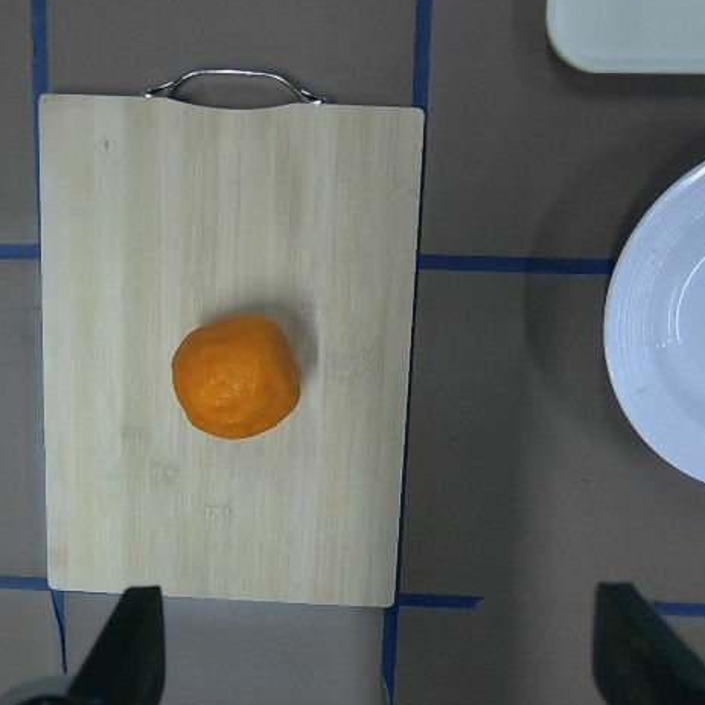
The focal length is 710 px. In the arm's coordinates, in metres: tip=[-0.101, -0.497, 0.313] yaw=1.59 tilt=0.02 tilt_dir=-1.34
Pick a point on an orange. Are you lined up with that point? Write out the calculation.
Orange: at (233, 378)
Where the gripper would land: (350, 380)
Error right in the image: about -0.067 m
Error up in the image: about 0.014 m
Image right, in the arm's axes = (cos(yaw), sin(yaw)) = (cos(1.59), sin(1.59)) = (-0.019, 1.000)
Image up, in the arm's axes = (-sin(yaw), cos(yaw)) = (-1.000, -0.019)
Move = error right * image right + error up * image up = -0.067 * (-0.019, 1.000) + 0.014 * (-1.000, -0.019) = (-0.013, -0.067) m
Goal = tip + move = (-0.101, -0.497) + (-0.013, -0.067) = (-0.114, -0.564) m
Length of the move = sqrt((-0.013)^2 + (-0.067)^2) = 0.068 m
Lined up (within 0.02 m)? 0.068 >= 0.02, so no
